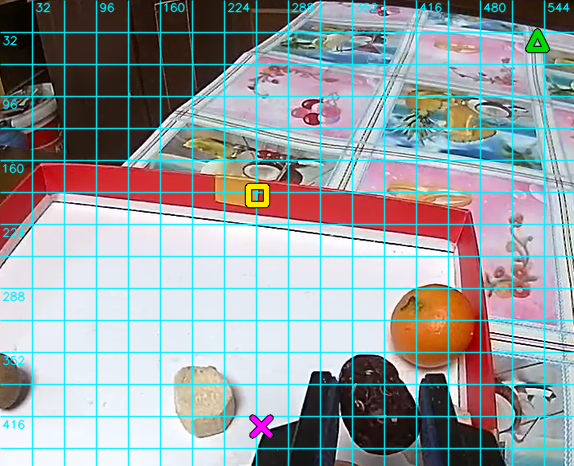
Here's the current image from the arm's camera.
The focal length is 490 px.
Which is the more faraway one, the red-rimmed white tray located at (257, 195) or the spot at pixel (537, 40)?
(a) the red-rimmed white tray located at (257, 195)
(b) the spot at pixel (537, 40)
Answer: (b)
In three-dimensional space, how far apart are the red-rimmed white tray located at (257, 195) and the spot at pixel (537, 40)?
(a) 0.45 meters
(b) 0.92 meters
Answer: (a)
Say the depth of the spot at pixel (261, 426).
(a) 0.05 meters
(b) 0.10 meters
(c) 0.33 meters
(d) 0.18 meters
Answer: (d)
